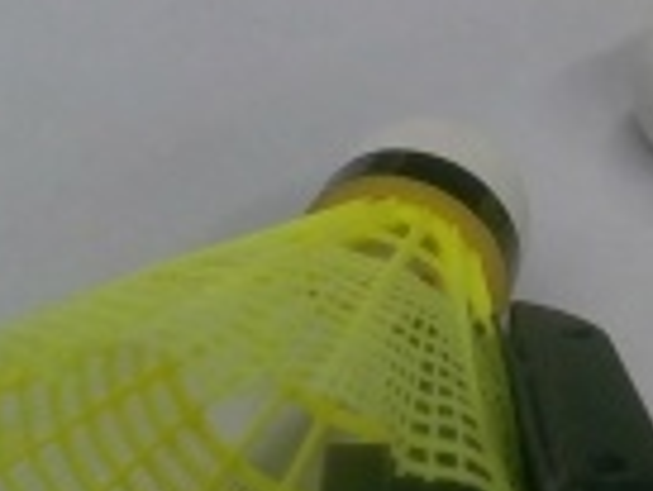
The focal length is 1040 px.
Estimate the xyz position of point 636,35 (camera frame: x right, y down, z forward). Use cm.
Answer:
(5.7, -3.8, 19.0)

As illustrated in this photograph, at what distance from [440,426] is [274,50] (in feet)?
0.35

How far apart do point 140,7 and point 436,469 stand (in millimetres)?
126

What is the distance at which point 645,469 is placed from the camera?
75 mm

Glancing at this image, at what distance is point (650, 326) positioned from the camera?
0.491 feet

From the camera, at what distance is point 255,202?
160mm

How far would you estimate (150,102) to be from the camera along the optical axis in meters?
0.17

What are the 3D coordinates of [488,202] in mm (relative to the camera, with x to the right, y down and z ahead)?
(17, -4, 106)

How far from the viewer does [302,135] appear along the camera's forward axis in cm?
16.9

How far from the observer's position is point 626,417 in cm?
8.3

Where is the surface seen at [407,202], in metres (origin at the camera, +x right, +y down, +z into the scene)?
(0.008, -0.004, 0.099)

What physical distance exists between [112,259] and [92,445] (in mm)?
56

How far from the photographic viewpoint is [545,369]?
93mm

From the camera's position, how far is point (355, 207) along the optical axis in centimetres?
10.0

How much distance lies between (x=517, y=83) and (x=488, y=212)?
8.1 centimetres

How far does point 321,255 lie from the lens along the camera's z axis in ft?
0.32
